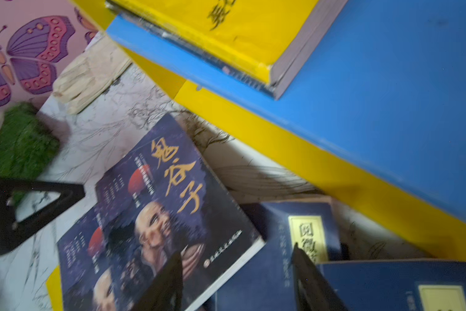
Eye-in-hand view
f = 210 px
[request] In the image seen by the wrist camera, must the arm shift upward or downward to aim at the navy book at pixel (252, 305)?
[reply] Down
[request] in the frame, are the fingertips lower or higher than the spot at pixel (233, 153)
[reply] Lower
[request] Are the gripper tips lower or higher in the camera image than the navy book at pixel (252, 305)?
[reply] Higher
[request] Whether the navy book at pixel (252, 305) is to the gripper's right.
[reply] Yes
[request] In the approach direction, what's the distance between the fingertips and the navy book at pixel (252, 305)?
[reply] 46 mm
